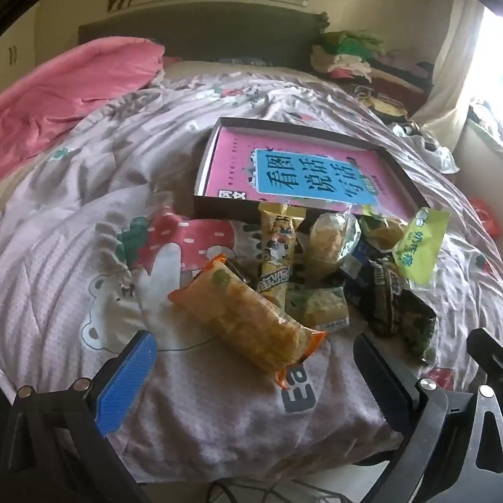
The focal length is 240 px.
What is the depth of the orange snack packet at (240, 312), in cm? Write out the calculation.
Real span ≈ 9.0 cm
Edges: (195, 278), (304, 360)
Apparent span = √((304 - 195)² + (360 - 278)²) = 136 px
Depth = focal length · real span / apparent span = 240 · 9.0 / 136 = 15.9 cm
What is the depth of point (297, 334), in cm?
14.4
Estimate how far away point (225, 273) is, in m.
0.155
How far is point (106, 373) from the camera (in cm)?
6.9
